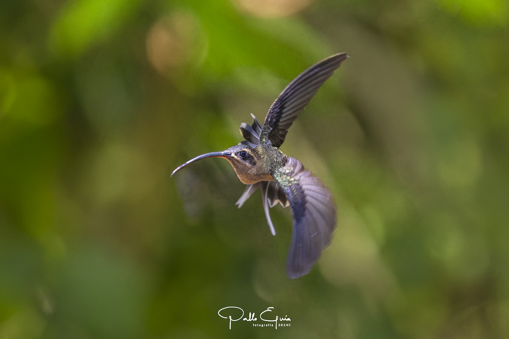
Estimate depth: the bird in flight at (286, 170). 39.2 cm
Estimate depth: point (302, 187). 37.8 cm
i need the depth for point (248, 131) 43.8 cm
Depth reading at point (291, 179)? 38.6 cm
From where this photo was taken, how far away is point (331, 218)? 34.1 cm
